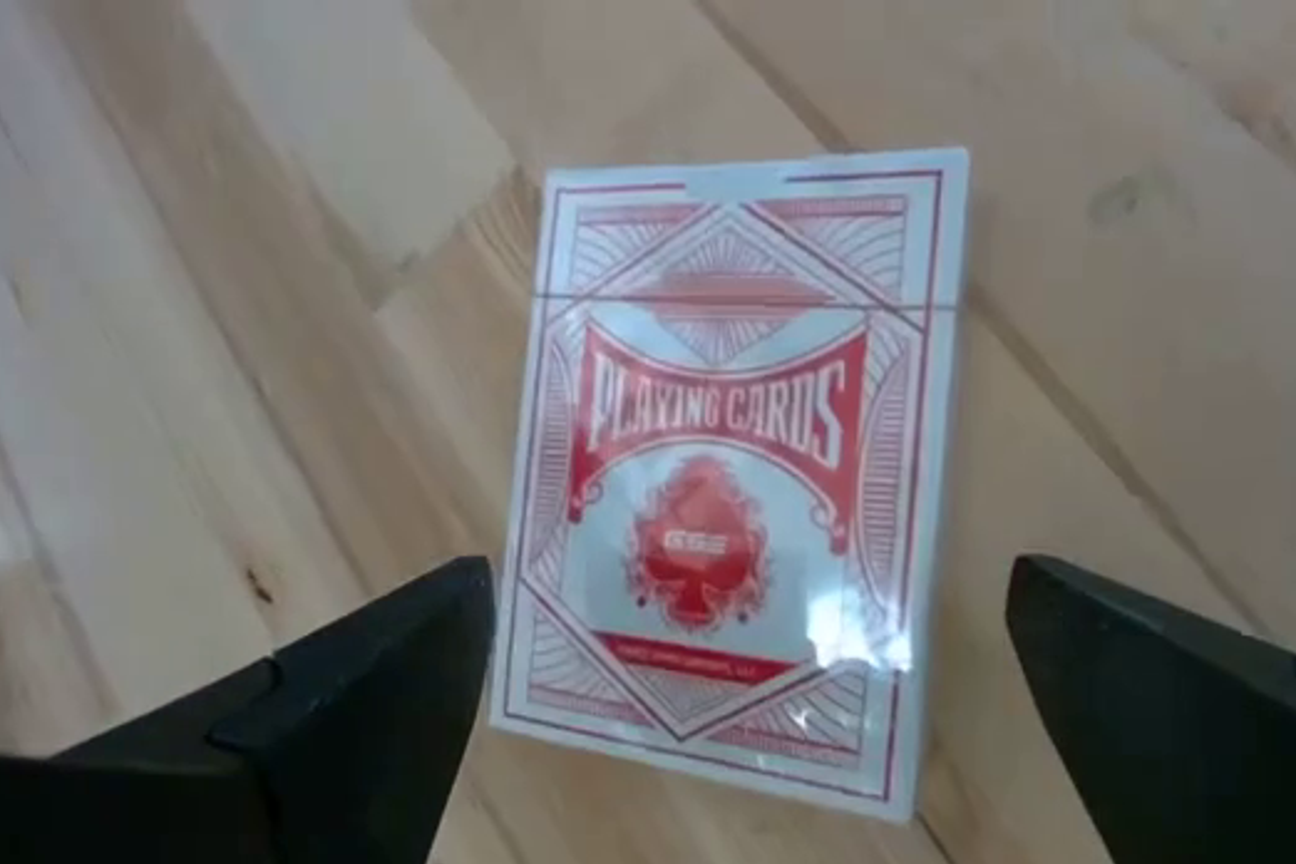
depth reading for the red-and-white card box (cm): 11.7
the red-and-white card box - width (cm): 6.6
